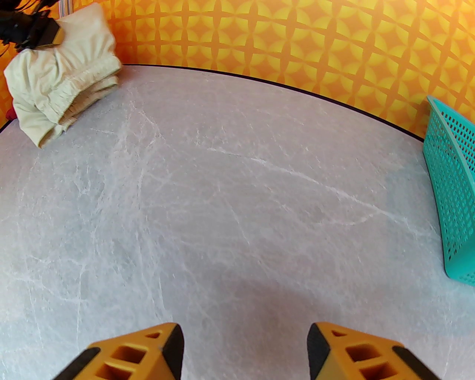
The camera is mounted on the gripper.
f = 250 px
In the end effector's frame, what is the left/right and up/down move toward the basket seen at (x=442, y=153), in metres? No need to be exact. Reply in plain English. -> To center the basket seen at (x=442, y=153) on the tool axis, the gripper moves 0.31 m right and 0.03 m up.
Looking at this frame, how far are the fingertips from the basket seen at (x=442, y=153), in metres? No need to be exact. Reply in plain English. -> Straight-line range from the fingertips to the basket: 0.37 m.
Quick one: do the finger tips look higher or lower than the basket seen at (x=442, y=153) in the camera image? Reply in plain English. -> In the camera image, the finger tips appear lower than the basket seen at (x=442, y=153).
